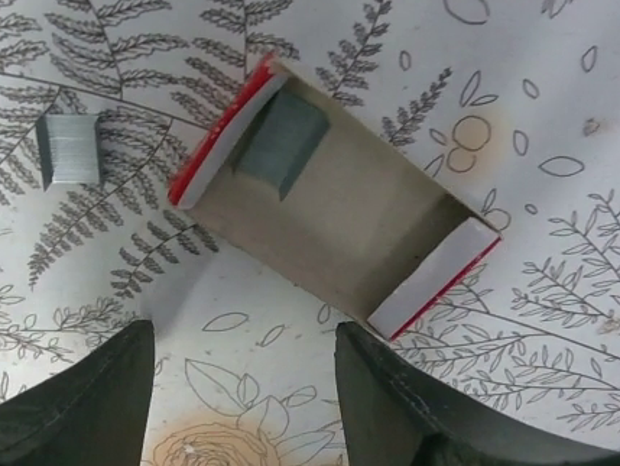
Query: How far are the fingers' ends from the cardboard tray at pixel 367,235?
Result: 4.1 centimetres.
